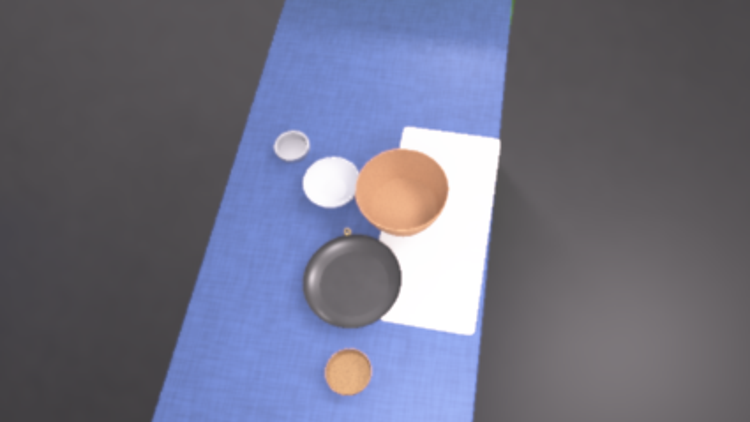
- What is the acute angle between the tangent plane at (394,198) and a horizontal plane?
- 0°
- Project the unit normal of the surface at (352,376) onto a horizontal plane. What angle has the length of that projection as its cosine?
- 90°
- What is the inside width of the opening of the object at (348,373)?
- 8.0 cm
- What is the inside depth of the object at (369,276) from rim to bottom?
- 2.2 cm
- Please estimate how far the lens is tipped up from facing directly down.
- 28°
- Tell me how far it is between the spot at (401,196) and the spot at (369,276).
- 18.5 cm
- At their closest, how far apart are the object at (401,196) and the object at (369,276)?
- 1.8 cm
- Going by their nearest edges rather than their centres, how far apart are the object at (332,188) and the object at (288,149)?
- 4.4 cm
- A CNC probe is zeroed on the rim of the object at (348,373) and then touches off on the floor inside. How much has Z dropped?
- 2.0 cm
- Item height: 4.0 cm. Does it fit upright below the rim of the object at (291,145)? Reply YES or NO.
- NO
